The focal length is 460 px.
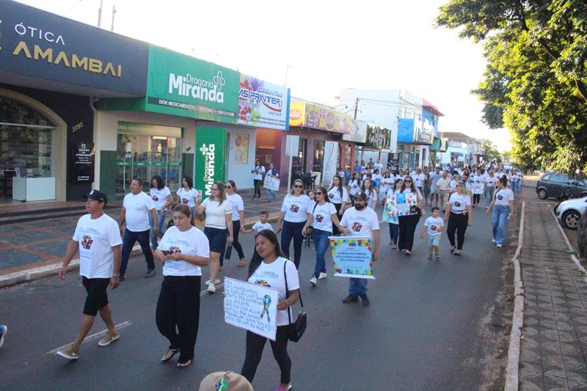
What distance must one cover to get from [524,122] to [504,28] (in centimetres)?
273

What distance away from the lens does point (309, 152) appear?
93.8ft

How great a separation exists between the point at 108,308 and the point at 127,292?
2.22 meters

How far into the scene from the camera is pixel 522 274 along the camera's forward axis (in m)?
8.84

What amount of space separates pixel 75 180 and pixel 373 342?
1196 centimetres

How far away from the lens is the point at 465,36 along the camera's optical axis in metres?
12.5

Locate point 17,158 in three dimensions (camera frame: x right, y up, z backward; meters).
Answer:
(-8.26, 1.10, -13.86)

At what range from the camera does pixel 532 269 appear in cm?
940

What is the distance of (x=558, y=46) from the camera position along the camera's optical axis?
35.8 feet

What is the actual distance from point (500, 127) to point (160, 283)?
102ft

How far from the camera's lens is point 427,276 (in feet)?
29.0

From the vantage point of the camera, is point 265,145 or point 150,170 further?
point 265,145

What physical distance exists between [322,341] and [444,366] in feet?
4.55

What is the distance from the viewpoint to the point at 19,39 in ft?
34.8

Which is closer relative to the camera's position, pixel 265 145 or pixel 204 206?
pixel 204 206

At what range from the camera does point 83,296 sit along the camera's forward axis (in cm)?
689

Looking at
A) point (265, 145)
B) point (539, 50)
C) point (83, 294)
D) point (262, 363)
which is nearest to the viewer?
point (262, 363)

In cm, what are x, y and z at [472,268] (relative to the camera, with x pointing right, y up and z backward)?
(372, -151, -966)

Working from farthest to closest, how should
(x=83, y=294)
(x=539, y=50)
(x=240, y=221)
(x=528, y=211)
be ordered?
(x=528, y=211) > (x=539, y=50) > (x=240, y=221) > (x=83, y=294)

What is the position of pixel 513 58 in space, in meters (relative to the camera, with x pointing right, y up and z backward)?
(6.04, 3.77, -12.73)

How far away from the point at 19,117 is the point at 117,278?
10682 millimetres

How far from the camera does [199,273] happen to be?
4.69m
